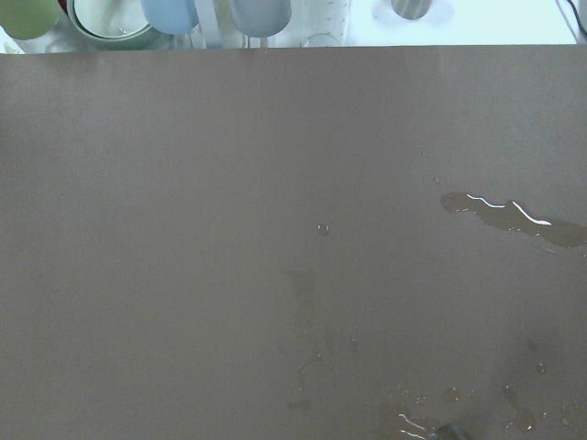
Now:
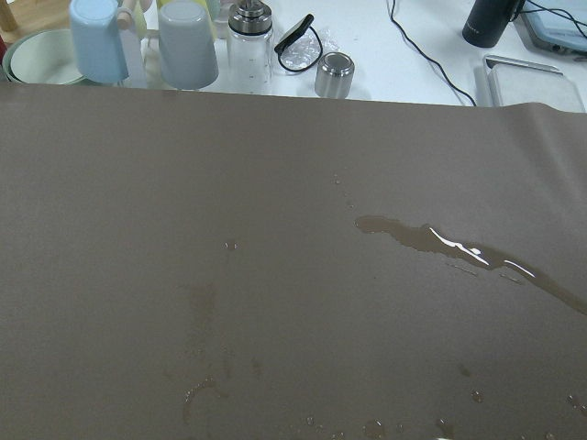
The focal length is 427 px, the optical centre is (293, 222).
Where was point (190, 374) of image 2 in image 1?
[300, 350]
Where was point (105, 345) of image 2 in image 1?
[230, 326]
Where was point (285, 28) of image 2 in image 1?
out of view
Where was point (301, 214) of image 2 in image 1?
[388, 194]
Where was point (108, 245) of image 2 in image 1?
[216, 233]
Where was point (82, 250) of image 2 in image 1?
[194, 240]
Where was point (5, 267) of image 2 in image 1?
[134, 258]
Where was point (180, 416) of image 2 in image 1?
[296, 384]
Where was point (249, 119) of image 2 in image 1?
[331, 81]
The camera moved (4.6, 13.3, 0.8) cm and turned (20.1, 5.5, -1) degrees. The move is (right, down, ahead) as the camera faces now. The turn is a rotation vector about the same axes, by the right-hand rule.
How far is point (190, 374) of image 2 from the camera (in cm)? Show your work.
Match in image 1: (300, 350)
Lens distortion: small
Corrected for the turn = (300, 350) rotated by (-20.1, -5.5, 1) degrees = (252, 542)
Parallax in y = 542 - 374 = 168 px
Pixels from centre = 542 - 222 = 320 px
Depth = (focal length × move down - pixels from centre × move ahead) / parallax = (427 × 13.3 - 320 × 0.8) / 168 = (5679.1 - 256) / 168 = 5423.1 / 168 = 32.3 cm
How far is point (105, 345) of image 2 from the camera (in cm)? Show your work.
Match in image 1: (230, 326)
Lens distortion: small
Corrected for the turn = (230, 326) rotated by (-20.1, -5.5, 1) degrees = (169, 511)
Parallax in y = 511 - 345 = 166 px
Pixels from centre = 511 - 222 = 289 px
Depth = (focal length × move down - pixels from centre × move ahead) / parallax = (427 × 13.3 - 289 × 0.8) / 166 = (5679.1 - 231.2) / 166 = 5447.9 / 166 = 32.8 cm
